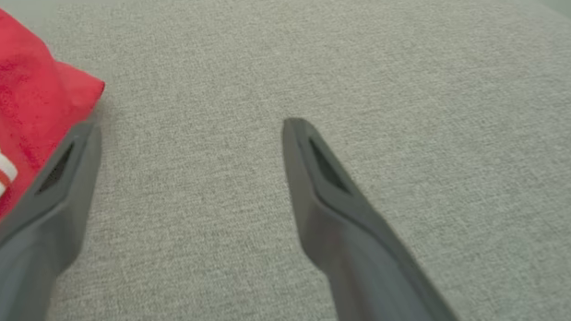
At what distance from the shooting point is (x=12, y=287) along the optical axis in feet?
0.205

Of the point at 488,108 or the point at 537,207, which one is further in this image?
the point at 488,108

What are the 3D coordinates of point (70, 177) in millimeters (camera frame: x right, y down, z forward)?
(-41, 4, 83)

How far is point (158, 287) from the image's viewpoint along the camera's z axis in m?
0.187

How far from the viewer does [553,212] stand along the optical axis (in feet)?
0.778

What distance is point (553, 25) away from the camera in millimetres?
369

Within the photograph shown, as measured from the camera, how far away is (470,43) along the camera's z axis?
33.4 cm

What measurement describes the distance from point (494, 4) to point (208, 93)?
0.832 feet

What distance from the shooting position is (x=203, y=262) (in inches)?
7.74

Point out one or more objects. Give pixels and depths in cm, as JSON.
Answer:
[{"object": "table", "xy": [184, 136], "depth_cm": 24.4}]

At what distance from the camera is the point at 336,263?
85 millimetres

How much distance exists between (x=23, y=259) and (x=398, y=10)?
0.348 meters

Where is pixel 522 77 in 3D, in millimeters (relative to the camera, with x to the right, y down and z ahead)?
(141, -52, 310)

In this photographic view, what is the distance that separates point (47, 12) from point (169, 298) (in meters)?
0.284

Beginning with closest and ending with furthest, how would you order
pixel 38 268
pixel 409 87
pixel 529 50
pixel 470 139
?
pixel 38 268 → pixel 470 139 → pixel 409 87 → pixel 529 50

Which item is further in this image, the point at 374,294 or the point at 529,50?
the point at 529,50

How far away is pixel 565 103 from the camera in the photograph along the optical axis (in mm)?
295

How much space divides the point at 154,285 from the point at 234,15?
22.9 cm
